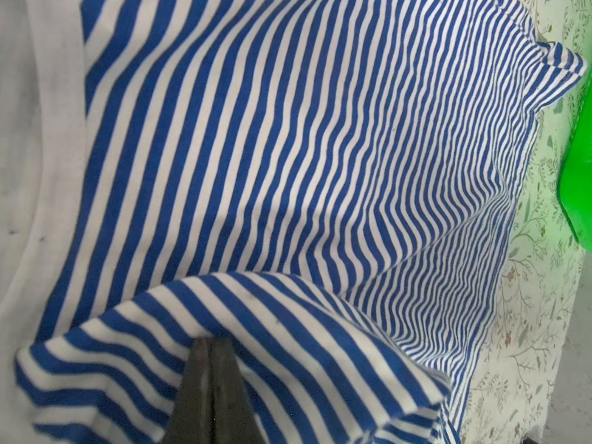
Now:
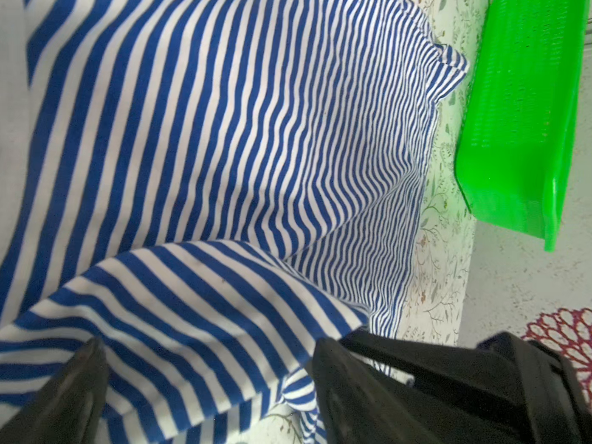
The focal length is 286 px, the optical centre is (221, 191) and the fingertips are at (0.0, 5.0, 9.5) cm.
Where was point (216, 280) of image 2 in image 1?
[270, 320]
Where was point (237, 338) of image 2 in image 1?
[285, 384]
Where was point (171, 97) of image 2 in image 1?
[223, 120]
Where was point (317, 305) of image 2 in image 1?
[386, 366]
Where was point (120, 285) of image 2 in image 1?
[170, 315]
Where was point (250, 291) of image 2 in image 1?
[305, 336]
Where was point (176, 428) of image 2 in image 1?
out of view
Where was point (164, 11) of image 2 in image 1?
[220, 32]
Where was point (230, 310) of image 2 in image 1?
[282, 353]
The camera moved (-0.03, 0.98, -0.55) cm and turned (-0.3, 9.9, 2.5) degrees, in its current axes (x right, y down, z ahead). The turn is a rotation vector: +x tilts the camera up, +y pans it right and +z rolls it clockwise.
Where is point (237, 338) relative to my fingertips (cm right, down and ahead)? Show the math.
Match in image 1: (285, 384)
Lens distortion: small
Corrected for the turn = (285, 384) rotated by (0.3, -9.9, -2.5) degrees = (242, 375)
Shift in y = 375 − 338 = 37 px
Pixels from centre = 375 − 191 = 184 px
Depth = (focal length × move down − pixels from centre × move ahead) ÷ shift = (286 × 0.98 − 184 × (-0.55)) ÷ 37 = (280.28 − (-101.2)) ÷ 37 = 381.48 ÷ 37 = 10.3 cm
Right of the camera ≈ 0.6 cm
Down from the camera ≈ 5.0 cm
From the fingertips = (right, down, depth) − fingertips = (0.6, 5.0, 10.3) − (0.0, 5.0, 9.5) = (0.6, 0.0, 0.8) cm
If I closed now, would that point be between the fingertips? maybe
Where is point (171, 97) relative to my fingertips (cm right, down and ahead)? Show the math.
Match in image 1: (223, 120)
Lens distortion: small, but non-square pixels can throw off triangulation
Depth by eye ≈ 11.9 cm
Right of the camera ≈ -2.0 cm
Down from the camera ≈ -3.6 cm
From the fingertips = (right, down, depth) − fingertips = (-2.0, -3.6, 11.9) − (0.0, 5.0, 9.5) = (-2.0, -8.6, 2.4) cm
If I closed now, would that point be between the fingertips? no
